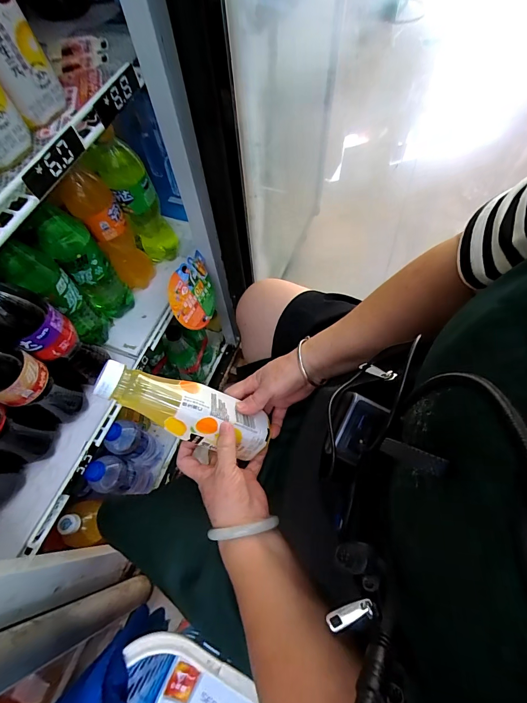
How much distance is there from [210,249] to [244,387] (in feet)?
0.983

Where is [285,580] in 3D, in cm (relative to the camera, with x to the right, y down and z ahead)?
(1.8, 19.0, 28.0)

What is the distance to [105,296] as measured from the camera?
537mm

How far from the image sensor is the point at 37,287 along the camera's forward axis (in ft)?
1.376

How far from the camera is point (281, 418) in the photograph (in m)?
0.456

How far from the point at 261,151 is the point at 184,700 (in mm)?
766

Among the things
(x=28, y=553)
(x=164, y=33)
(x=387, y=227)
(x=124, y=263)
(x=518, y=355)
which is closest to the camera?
(x=518, y=355)

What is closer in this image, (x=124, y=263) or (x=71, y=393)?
(x=71, y=393)

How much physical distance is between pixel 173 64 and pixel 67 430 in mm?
482

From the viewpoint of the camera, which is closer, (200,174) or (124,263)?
(200,174)

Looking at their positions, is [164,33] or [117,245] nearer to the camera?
[164,33]

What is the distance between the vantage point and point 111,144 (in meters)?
0.442

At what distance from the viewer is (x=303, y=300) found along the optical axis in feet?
1.531

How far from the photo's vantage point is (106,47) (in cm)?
38.1

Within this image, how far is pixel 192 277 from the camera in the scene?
58.5cm

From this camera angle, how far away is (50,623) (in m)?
0.417

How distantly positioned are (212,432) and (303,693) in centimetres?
22.4

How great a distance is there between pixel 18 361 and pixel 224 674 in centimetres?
38.4

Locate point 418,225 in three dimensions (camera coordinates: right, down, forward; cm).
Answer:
(57.5, -46.5, 125.0)

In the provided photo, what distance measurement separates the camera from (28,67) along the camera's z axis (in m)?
0.296

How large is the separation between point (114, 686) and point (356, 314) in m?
0.436

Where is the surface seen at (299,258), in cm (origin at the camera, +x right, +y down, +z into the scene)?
(13.4, -34.6, 125.7)

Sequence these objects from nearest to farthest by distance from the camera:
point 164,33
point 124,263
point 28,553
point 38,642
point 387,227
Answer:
point 164,33
point 38,642
point 28,553
point 124,263
point 387,227
